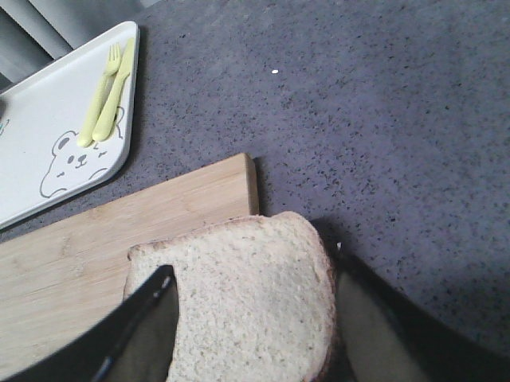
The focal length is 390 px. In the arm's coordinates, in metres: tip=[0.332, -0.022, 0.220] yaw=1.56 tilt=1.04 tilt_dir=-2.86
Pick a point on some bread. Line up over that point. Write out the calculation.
Bread: at (256, 284)
Where the gripper would land: (364, 359)
Error right in the image ~ -0.044 m
Error up in the image ~ 0.036 m
Image right, in the arm's axes = (cos(yaw), sin(yaw)) = (cos(1.56), sin(1.56)) = (0.011, 1.000)
Image up, in the arm's axes = (-sin(yaw), cos(yaw)) = (-1.000, 0.011)
Move = error right * image right + error up * image up = -0.044 * (0.011, 1.000) + 0.036 * (-1.000, 0.011) = (-0.036, -0.044) m
New position = tip + move = (0.332, -0.022) + (-0.036, -0.044) = (0.296, -0.066) m
Length of the move = sqrt((-0.036)**2 + (-0.044)**2) = 0.057 m
Lined up before moving (within 0.02 m)? 0.057 >= 0.02, so no
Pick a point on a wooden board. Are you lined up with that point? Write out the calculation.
Wooden board: at (64, 270)
Where the gripper would land: (364, 359)
Error right in the image ~ -0.222 m
Error up in the image ~ 0.084 m
Image right, in the arm's axes = (cos(yaw), sin(yaw)) = (cos(1.56), sin(1.56)) = (0.011, 1.000)
Image up, in the arm's axes = (-sin(yaw), cos(yaw)) = (-1.000, 0.011)
Move = error right * image right + error up * image up = -0.222 * (0.011, 1.000) + 0.084 * (-1.000, 0.011) = (-0.086, -0.221) m
New position = tip + move = (0.332, -0.022) + (-0.086, -0.221) = (0.246, -0.243) m
Length of the move = sqrt((-0.086)**2 + (-0.221)**2) = 0.237 m
Lined up (within 0.02 m)? 0.237 >= 0.02, so no
